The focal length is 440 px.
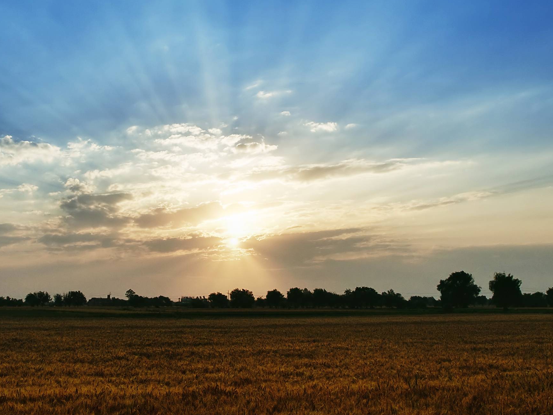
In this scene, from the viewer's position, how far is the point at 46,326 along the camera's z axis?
53.9 metres

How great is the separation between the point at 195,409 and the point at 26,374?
10136mm

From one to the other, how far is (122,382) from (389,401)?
863 centimetres

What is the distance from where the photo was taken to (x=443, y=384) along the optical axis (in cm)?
1376

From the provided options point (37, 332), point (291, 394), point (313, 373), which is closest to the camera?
point (291, 394)

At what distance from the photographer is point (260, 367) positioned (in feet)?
61.4

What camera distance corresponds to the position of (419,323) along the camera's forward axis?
210ft

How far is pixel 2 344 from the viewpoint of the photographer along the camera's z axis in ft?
97.6

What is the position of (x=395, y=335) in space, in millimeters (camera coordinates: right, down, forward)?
(10253, 11236, 39987)

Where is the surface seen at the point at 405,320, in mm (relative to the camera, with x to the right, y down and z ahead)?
(20591, 18406, 74290)

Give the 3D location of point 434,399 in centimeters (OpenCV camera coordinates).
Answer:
(384, 474, 1146)

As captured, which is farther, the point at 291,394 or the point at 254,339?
the point at 254,339

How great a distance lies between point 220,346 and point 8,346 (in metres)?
14.4

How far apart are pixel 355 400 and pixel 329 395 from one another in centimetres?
75

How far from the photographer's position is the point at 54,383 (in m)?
13.8

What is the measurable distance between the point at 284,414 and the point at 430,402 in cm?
391

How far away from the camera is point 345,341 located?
33.8 meters

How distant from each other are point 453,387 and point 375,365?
6928mm

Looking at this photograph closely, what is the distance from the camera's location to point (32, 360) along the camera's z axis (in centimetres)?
2073

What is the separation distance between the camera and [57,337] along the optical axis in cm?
3582

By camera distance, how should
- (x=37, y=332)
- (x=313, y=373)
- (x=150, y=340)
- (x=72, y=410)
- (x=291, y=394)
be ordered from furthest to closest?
1. (x=37, y=332)
2. (x=150, y=340)
3. (x=313, y=373)
4. (x=291, y=394)
5. (x=72, y=410)

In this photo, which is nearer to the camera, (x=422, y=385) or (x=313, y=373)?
(x=422, y=385)
